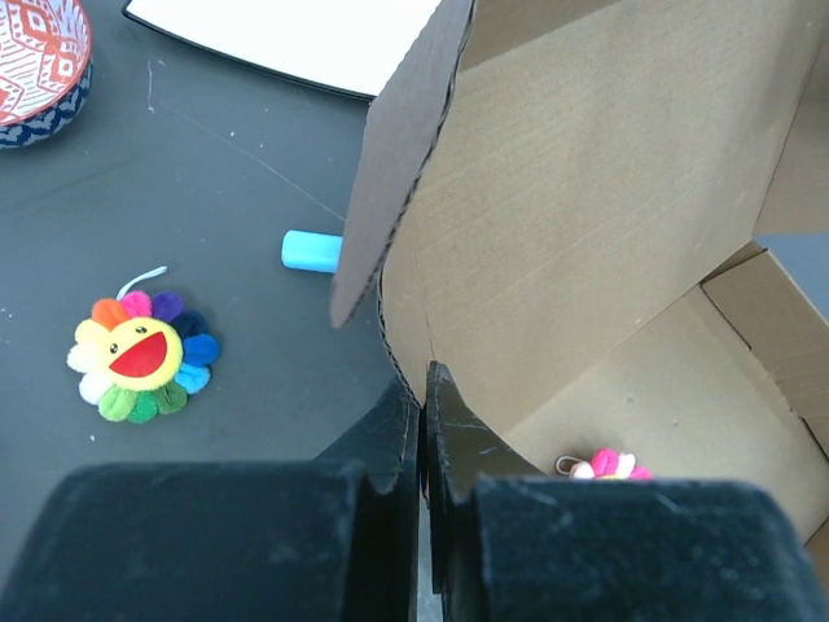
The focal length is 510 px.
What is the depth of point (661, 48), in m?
0.17
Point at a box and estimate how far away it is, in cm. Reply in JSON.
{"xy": [565, 195], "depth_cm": 18.2}
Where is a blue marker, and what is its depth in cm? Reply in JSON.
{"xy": [306, 252], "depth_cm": 30.8}
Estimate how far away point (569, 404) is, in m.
0.33
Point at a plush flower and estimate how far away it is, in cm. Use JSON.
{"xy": [143, 353], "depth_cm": 26.9}
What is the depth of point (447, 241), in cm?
15.6
